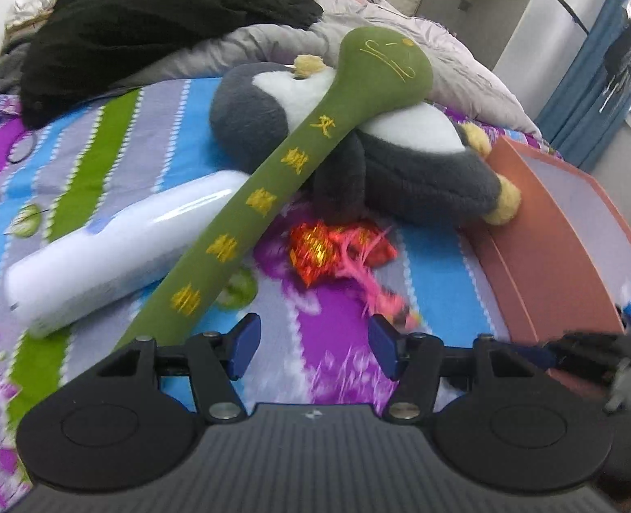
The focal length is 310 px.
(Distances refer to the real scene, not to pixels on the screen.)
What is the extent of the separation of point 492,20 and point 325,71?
1.976 metres

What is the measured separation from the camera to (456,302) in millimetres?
273

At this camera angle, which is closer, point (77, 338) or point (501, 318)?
point (77, 338)

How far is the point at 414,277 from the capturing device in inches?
10.96

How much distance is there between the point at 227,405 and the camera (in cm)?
6.1

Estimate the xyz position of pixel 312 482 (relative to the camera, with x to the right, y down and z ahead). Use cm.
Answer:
(0.0, 3.8, 4.0)

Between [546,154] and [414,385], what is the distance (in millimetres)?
406

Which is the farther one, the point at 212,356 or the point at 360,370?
the point at 360,370

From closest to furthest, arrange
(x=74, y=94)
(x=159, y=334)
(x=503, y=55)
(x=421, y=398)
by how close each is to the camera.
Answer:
1. (x=421, y=398)
2. (x=159, y=334)
3. (x=74, y=94)
4. (x=503, y=55)

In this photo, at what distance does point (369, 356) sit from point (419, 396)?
0.527 feet

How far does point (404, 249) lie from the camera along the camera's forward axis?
0.293 m

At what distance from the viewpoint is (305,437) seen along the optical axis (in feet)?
0.169

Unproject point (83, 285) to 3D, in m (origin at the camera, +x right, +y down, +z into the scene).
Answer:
(-0.150, 0.020, 0.155)

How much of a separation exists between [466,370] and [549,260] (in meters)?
0.223

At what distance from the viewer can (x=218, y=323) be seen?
203 mm

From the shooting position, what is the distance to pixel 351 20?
0.596 meters

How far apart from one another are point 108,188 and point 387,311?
27.7cm

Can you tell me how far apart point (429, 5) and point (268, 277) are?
6.759 ft

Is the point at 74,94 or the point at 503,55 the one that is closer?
the point at 74,94

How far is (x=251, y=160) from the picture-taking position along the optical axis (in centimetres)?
25.2

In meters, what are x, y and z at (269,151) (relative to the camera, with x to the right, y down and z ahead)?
(-0.038, -0.087, 0.239)

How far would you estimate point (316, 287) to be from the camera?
24.1 centimetres

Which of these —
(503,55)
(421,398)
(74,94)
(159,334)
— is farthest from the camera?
(503,55)
